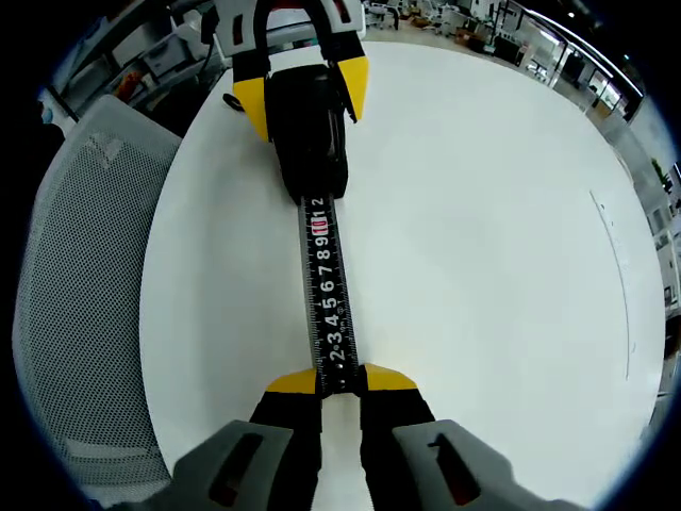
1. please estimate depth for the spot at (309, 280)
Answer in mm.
129 millimeters
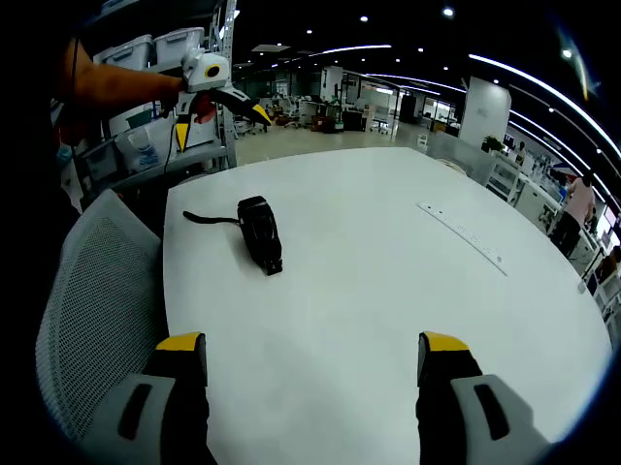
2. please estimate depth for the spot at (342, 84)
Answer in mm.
4549 millimeters
